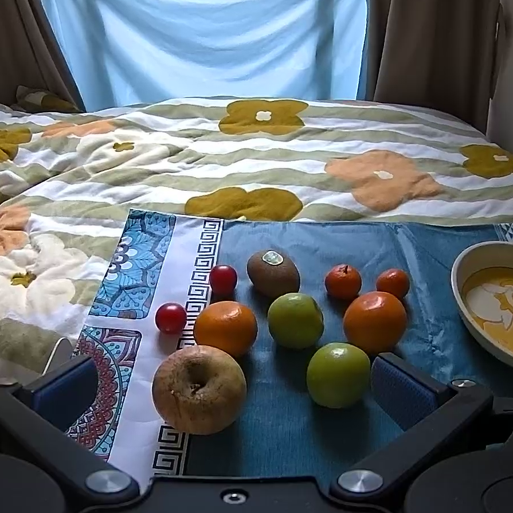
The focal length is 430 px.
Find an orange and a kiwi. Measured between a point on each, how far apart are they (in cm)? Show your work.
Orange: pixel (227, 325), depth ≈ 38.1 cm
Kiwi: pixel (271, 271), depth ≈ 44.4 cm
Gap in the image plane ≈ 6.5 cm
Depth gap = 44.4 - 38.1 = 6.3 cm
Straight-line distance = sqrt(gap in the image plane^2 + depth gap^2) = sqrt(6.5^2 + 6.3^2) = 9.1 cm
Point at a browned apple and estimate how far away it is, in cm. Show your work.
Pixel: (199, 385)
Edge pixels: (152, 390), (246, 390)
Span in the image = 246 - 152 = 94 px
True span ≈ 7.2 cm
Depth = focal length * true span / span in the image = 430 * 7.2 / 94 = 32.9 cm
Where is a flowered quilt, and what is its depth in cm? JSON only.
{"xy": [27, 199], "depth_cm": 102.7}
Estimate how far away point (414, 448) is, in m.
0.070
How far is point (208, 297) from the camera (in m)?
0.462
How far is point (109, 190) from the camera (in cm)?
104.1
